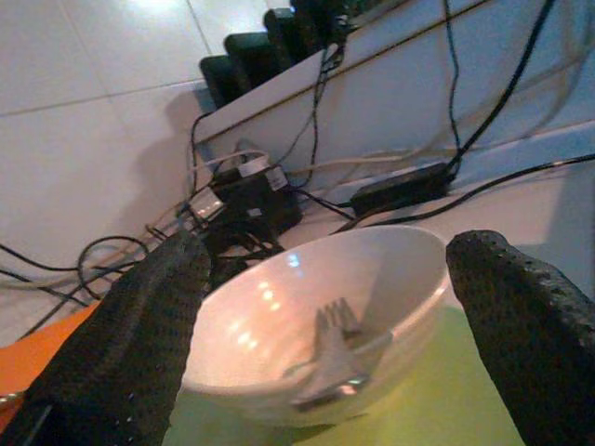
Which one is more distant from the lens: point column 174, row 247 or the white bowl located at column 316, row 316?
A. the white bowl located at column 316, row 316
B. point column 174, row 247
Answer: A
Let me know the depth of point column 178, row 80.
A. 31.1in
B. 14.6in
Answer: A
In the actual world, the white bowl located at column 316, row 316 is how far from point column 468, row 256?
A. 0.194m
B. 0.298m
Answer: A
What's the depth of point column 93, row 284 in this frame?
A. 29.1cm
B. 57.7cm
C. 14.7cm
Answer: B
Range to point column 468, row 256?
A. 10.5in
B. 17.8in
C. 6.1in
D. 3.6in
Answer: D
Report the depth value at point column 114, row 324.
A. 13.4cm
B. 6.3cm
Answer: B
